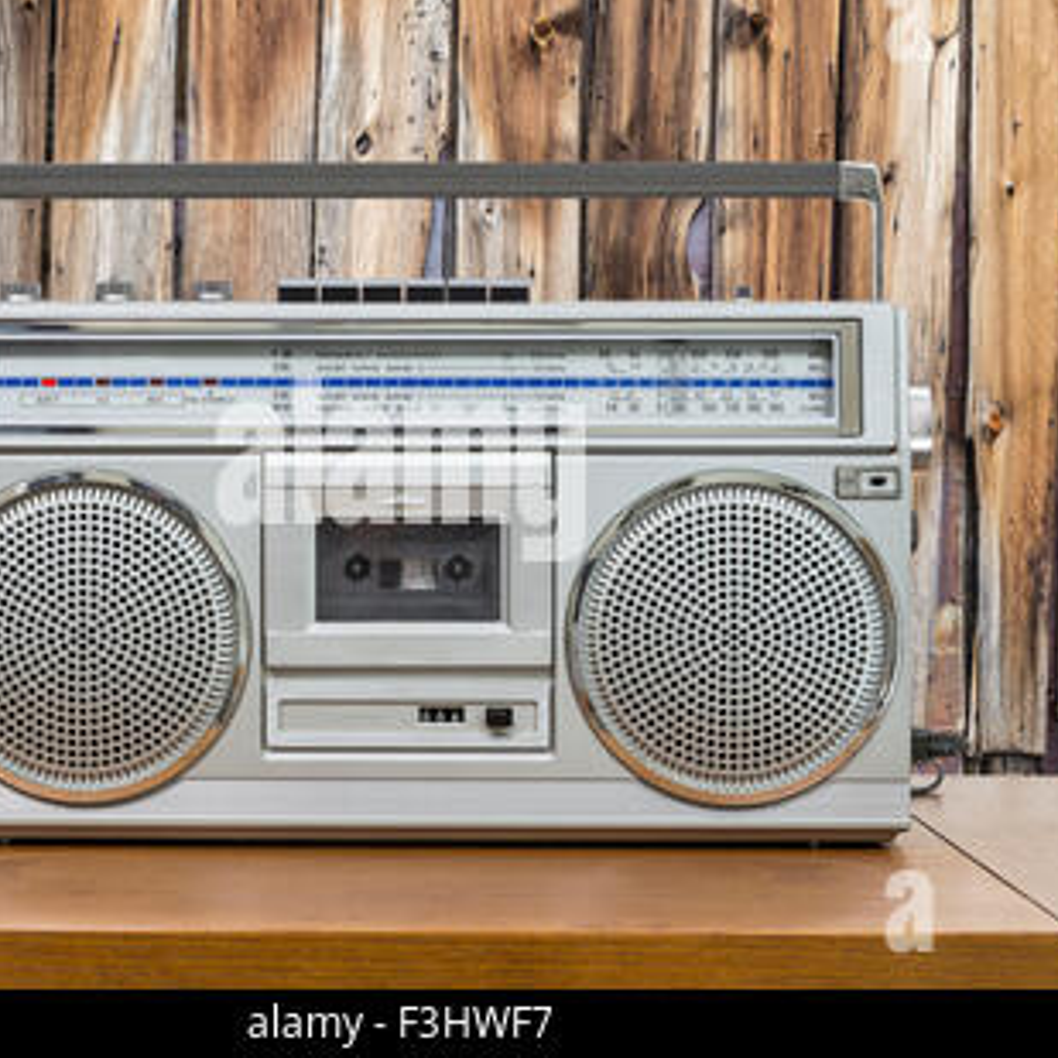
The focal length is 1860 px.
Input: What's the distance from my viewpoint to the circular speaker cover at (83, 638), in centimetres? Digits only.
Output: 74.7
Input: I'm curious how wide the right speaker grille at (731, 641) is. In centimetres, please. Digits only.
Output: 13.3
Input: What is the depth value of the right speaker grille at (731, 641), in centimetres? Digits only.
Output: 74.5
